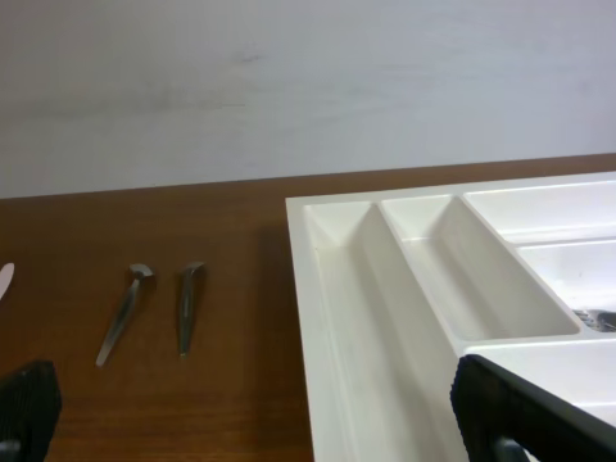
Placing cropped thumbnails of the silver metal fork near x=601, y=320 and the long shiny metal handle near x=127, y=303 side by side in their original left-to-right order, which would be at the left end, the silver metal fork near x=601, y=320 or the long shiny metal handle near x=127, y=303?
the long shiny metal handle
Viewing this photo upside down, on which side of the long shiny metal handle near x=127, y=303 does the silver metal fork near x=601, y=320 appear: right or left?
left
